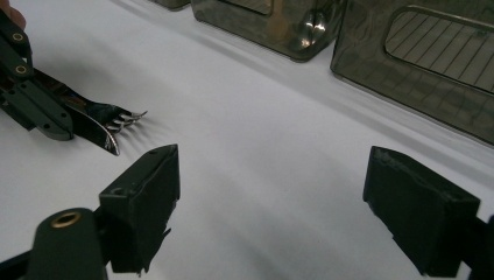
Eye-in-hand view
In terms of distance to the camera, between point <182, 14> and the fork located at <128, 120> the larger belongs to point <182, 14>.
Point <111, 149> lies at a distance from the fork located at <128, 120> of about 1 inch.
Measured from the camera, the farther of point <312, 16> and point <455, 124> is point <312, 16>.
The estimated distance from point <182, 14> to point <171, 77> is 5 inches.
